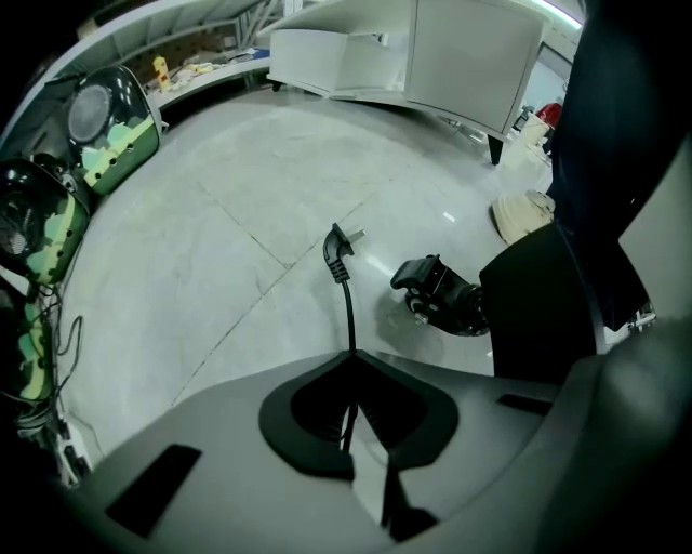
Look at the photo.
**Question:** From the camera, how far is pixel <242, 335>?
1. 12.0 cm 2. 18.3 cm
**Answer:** 1

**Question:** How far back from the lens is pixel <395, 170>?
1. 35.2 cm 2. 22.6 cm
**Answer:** 2

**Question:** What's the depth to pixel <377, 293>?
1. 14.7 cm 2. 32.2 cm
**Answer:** 1

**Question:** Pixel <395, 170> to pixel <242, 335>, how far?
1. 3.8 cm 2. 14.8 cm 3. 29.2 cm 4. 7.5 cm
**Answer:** 3

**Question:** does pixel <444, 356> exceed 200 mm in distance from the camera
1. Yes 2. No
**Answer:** 2

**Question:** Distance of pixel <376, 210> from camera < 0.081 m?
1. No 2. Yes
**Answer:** 1

